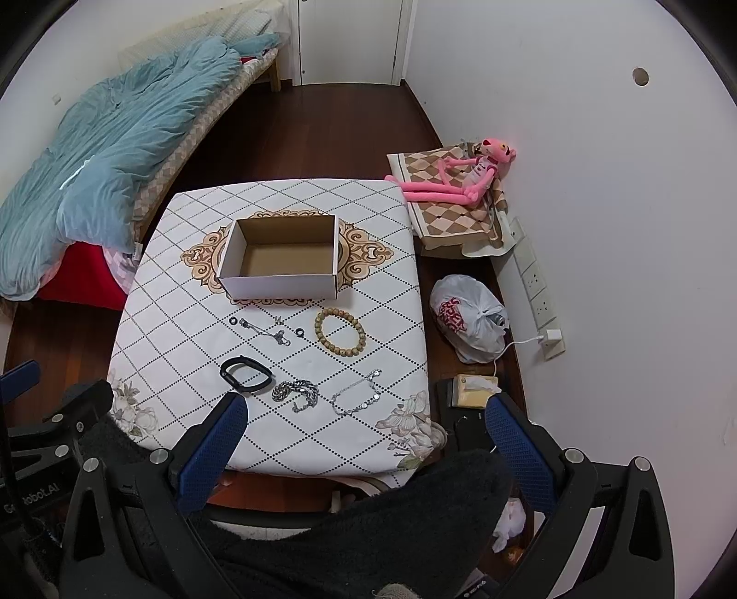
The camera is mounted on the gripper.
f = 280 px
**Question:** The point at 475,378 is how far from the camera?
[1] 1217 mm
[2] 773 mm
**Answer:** 2

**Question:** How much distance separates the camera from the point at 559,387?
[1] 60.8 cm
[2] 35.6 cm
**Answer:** 1

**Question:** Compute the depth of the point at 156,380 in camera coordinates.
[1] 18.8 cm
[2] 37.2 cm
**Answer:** 2

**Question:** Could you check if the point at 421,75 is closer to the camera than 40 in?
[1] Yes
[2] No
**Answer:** 2

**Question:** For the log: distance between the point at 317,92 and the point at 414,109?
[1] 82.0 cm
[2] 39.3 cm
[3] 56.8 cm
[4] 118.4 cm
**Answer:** 1

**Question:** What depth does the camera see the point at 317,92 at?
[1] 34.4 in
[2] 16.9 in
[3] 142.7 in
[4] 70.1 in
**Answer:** 4

